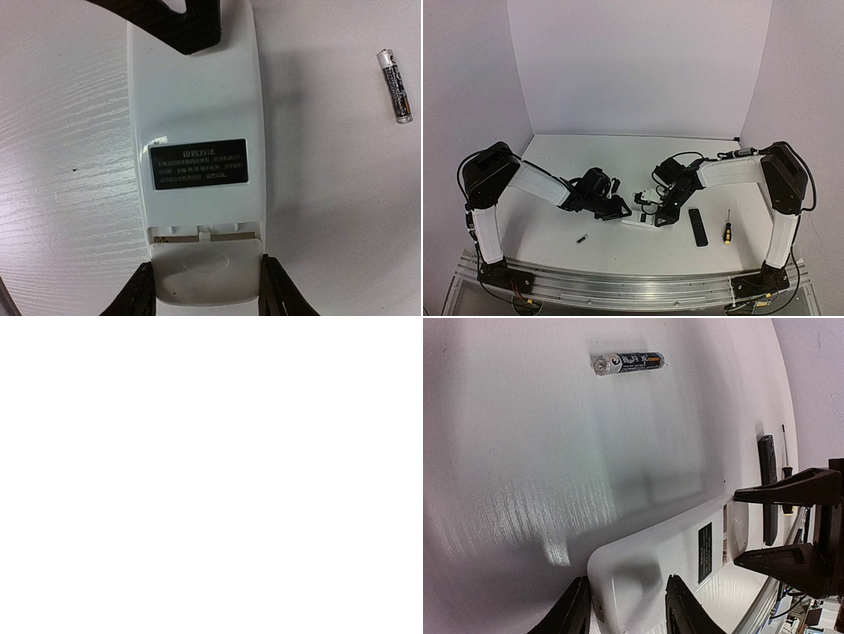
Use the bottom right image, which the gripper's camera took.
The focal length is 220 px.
Query: Looking through the gripper camera, what's the vertical distance between the gripper's aim line and the battery at (627, 363)?
[A] up 9.2 cm
[B] down 9.2 cm
Result: A
Query: Tell me the along-axis distance from the gripper's tips to the battery at (627, 363).
[A] 2.4 cm
[B] 5.0 cm
Result: B
